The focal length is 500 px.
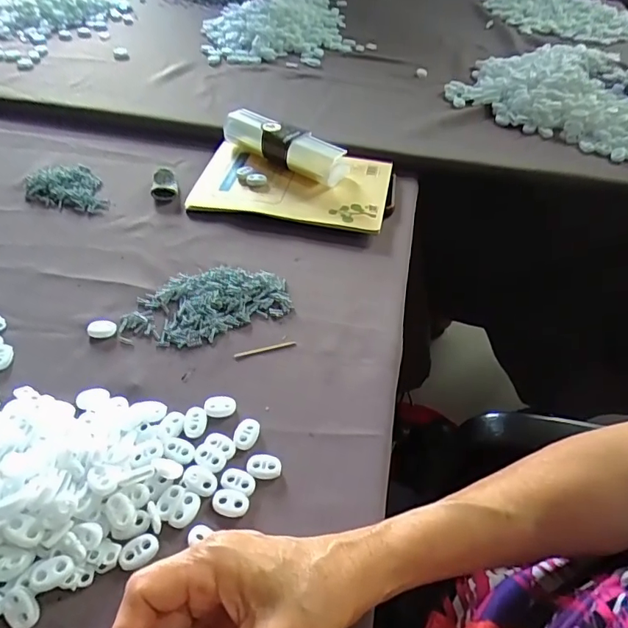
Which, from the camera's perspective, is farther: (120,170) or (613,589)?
(120,170)

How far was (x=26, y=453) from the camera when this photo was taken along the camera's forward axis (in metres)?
0.314

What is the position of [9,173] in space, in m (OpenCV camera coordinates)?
(-0.360, -0.166, 0.588)

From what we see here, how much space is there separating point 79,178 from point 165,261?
0.178 m

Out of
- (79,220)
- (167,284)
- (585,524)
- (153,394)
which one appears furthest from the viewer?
(79,220)

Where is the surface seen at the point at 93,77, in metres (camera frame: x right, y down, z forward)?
(-0.326, -0.349, 0.733)

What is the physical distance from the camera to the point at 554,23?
1.011 m

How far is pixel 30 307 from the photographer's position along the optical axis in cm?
42.9

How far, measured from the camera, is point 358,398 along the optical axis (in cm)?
37.1

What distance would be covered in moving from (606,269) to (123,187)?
602 mm

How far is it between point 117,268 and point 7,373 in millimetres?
132

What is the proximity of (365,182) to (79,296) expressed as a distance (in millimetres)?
322

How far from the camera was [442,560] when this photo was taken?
0.858ft

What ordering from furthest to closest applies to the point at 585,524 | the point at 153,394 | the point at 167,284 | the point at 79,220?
the point at 79,220, the point at 167,284, the point at 153,394, the point at 585,524

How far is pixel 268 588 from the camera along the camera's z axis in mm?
224

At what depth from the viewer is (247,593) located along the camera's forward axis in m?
0.224

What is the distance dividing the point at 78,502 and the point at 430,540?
0.203m

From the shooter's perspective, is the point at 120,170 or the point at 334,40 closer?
the point at 120,170

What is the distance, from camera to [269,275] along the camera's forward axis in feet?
1.502

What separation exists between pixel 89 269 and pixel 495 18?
0.977 meters

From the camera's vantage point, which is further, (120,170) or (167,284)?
(120,170)

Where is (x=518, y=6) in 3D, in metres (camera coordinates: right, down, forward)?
(0.434, -0.652, 1.053)

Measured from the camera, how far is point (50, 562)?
0.277 m
